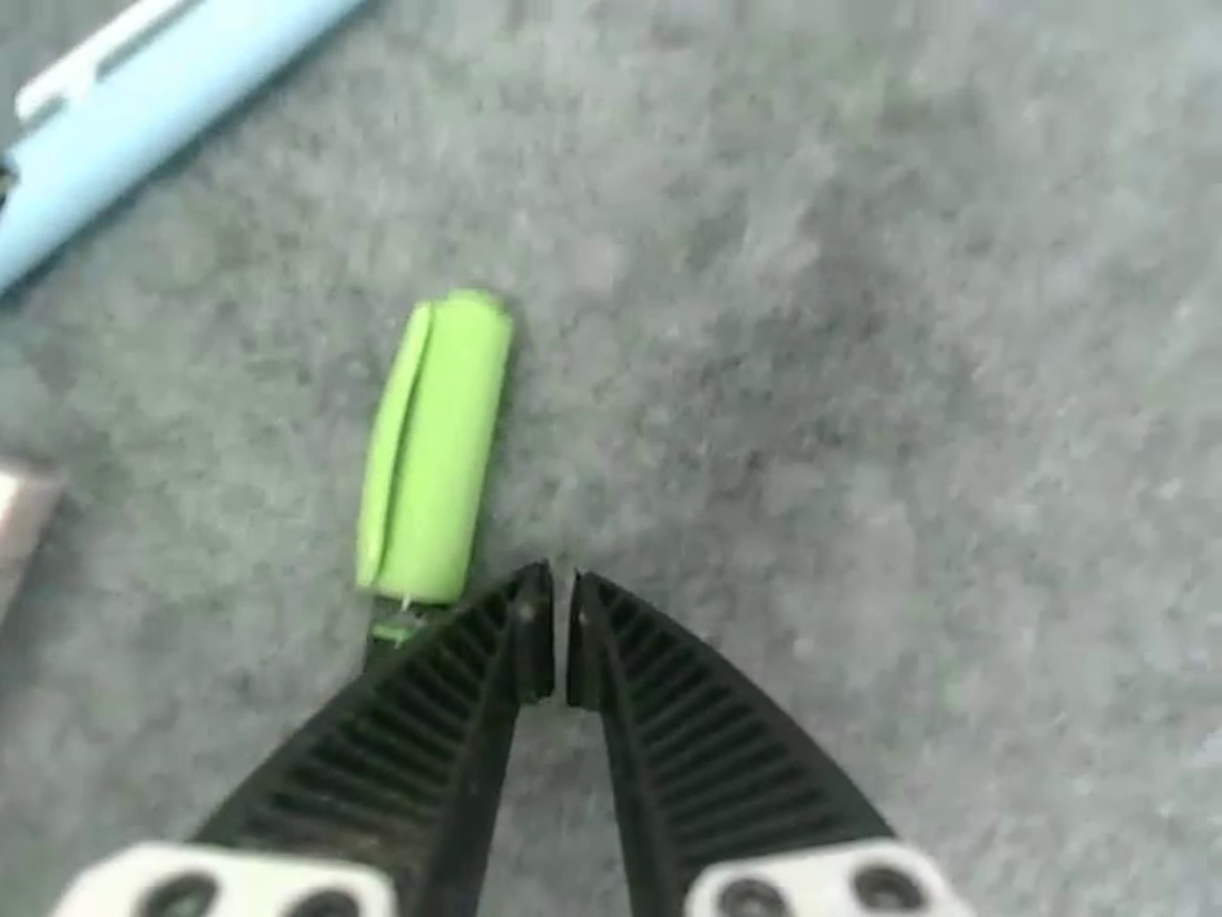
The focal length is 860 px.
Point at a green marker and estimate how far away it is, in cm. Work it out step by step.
Pixel: (436, 446)
Endpoints: (365, 467), (484, 489)
Span in the image = sqrt((484 - 365)^2 + (489 - 467)^2) = 121 px
Physical span ≈ 1.6 cm
Distance from the camera = focal length * physical span / span in the image = 860 * 1.6 / 121 = 11.4 cm
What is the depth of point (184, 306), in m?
0.114
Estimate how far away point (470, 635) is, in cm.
11.2
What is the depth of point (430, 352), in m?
0.114
